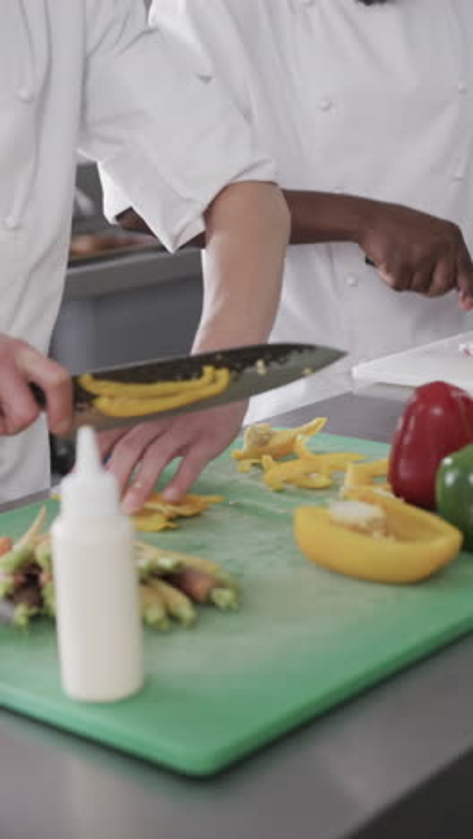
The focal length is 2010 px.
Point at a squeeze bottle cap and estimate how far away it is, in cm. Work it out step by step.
Location: (88, 483)
Edges: (85, 425), (92, 517)
Apparent size = sqrt((92 - 85)^2 + (517 - 425)^2) = 92 px
Physical size ≈ 5.4 cm
Depth = focal length * physical size / apparent size = 2010 * 5.4 / 92 = 118.0 cm
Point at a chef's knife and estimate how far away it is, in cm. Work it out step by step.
Location: (190, 366)
Edges: (76, 402), (341, 352)
Apparent size = sqrt((341 - 76)^2 + (402 - 352)^2) = 270 px
Physical size ≈ 20.0 cm
Depth = focal length * physical size / apparent size = 2010 * 20.0 / 270 = 148.9 cm
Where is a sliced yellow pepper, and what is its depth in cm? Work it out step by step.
Location: (378, 553)
Edges: (296, 535), (459, 547)
Apparent size = sqrt((459 - 296)^2 + (547 - 535)^2) = 163 px
Physical size ≈ 11.4 cm
Depth = focal length * physical size / apparent size = 2010 * 11.4 / 163 = 140.6 cm
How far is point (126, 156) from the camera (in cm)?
187.7
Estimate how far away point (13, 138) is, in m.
1.79
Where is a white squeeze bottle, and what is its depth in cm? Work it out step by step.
Location: (95, 585)
Edges: (85, 427), (103, 700)
Apparent size = sqrt((103 - 85)^2 + (700 - 427)^2) = 274 px
Physical size ≈ 16.3 cm
Depth = focal length * physical size / apparent size = 2010 * 16.3 / 274 = 119.6 cm
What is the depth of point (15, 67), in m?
1.79
